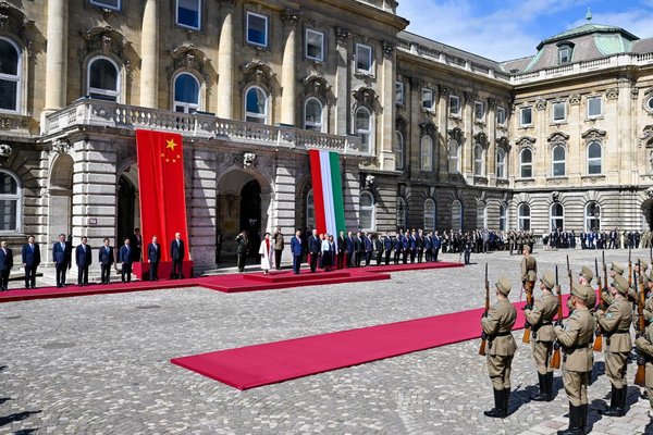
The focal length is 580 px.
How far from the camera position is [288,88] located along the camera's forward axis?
104 feet

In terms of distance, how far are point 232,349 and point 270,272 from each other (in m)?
13.2

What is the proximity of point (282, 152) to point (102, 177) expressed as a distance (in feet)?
27.4

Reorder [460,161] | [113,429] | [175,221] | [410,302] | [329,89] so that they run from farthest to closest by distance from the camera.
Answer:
[460,161] > [329,89] > [175,221] > [410,302] > [113,429]

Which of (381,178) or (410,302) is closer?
(410,302)

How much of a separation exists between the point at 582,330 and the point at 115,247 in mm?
20047

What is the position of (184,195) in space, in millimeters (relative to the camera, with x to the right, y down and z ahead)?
(-5653, -888, 23016)

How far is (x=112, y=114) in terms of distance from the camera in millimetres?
21703

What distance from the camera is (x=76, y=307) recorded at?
15.9m

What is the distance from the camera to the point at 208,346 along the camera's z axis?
1135 cm

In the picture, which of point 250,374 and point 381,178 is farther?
point 381,178

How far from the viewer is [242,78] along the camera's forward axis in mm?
30234

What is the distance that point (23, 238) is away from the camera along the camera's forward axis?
941 inches

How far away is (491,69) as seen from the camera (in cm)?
5122

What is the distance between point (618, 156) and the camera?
47.5 meters

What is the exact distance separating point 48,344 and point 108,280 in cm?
943

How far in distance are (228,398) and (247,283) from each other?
497 inches

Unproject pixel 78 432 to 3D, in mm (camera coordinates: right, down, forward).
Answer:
(-2930, 2544, 6844)

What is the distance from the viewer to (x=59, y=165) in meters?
23.7

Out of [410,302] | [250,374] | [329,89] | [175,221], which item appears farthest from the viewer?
[329,89]

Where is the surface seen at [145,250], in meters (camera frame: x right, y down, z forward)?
(-6.71, 1.23, 21.41)

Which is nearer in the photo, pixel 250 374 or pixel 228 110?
pixel 250 374

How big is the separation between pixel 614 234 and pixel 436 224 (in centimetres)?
1451
